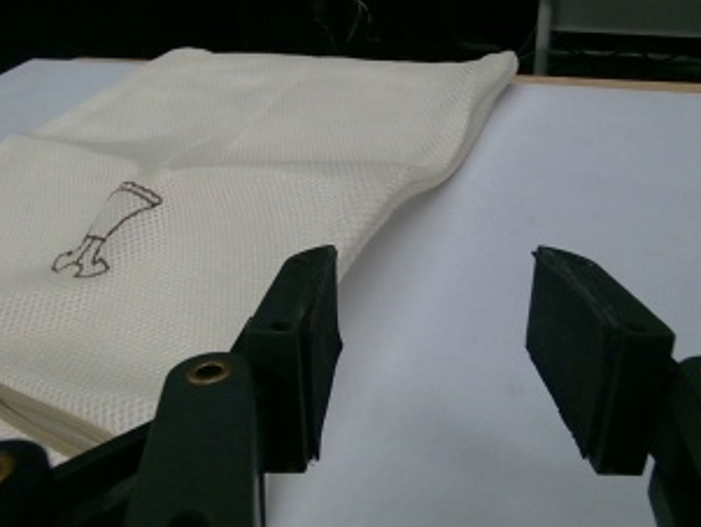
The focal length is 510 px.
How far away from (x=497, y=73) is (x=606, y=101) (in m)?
0.082

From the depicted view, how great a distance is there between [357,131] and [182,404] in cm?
33.5

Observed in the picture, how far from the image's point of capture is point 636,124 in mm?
327

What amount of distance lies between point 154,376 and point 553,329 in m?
0.201

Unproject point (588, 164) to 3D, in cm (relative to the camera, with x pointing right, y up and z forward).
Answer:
(14.9, 6.2, 30.7)

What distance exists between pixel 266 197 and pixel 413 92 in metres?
0.176

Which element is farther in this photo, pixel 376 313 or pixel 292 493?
pixel 376 313

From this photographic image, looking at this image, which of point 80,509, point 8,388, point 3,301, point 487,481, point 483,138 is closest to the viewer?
point 80,509

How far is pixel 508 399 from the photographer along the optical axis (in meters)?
0.206

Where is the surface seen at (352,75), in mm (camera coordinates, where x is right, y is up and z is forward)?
(3, 166, 451)

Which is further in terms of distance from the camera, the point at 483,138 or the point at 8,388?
the point at 483,138

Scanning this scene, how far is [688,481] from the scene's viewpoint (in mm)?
62

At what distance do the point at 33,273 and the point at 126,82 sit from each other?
274mm

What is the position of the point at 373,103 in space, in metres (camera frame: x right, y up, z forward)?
(0.019, 0.128, 0.406)

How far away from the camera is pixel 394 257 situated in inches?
10.97

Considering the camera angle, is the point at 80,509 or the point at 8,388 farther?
the point at 8,388

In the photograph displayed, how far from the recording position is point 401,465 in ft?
0.639

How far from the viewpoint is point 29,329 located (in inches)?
10.91

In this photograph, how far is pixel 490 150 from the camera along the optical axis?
0.336m

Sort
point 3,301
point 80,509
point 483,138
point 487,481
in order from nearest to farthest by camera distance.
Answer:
point 80,509 < point 487,481 < point 3,301 < point 483,138

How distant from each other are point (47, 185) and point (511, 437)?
14.17 inches

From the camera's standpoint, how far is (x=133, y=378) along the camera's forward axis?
24.1 centimetres

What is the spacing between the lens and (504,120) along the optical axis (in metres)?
0.360
